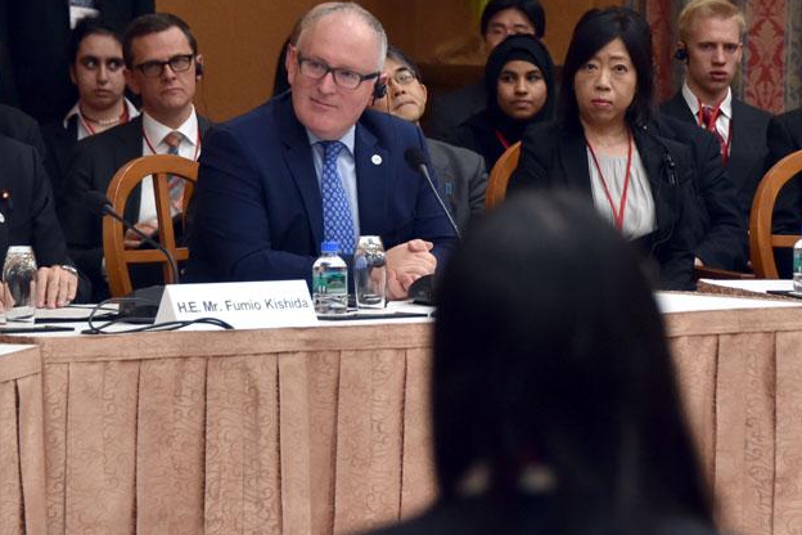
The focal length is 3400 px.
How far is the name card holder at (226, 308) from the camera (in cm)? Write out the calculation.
Opposite edges: (158, 308), (313, 304)
Actual size across the line of sight ~ 28.2 cm
Size in pixels = sqrt((313 - 158)**2 + (308 - 304)**2) = 155 px
Distance from the camera = focal length * actual size / size in pixels = 3400 * 28.2 / 155 = 618.6 cm
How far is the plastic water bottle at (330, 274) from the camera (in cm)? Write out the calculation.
Opposite edges: (329, 241), (331, 315)
Actual size across the line of sight ~ 14.5 cm
Size in pixels = sqrt((331 - 329)**2 + (315 - 241)**2) = 74 px
Distance from the camera = focal length * actual size / size in pixels = 3400 * 14.5 / 74 = 666.2 cm
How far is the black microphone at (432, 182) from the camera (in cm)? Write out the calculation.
Opposite edges: (427, 151), (431, 302)
Actual size across the line of sight ~ 31.3 cm
Size in pixels = sqrt((431 - 427)**2 + (302 - 151)**2) = 151 px
Distance from the camera = focal length * actual size / size in pixels = 3400 * 31.3 / 151 = 704.8 cm
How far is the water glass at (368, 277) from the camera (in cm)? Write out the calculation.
Opposite edges: (368, 235), (370, 309)
Actual size across the line of sight ~ 14.8 cm
Size in pixels = sqrt((370 - 368)**2 + (309 - 235)**2) = 74 px
Distance from the camera = focal length * actual size / size in pixels = 3400 * 14.8 / 74 = 680.0 cm
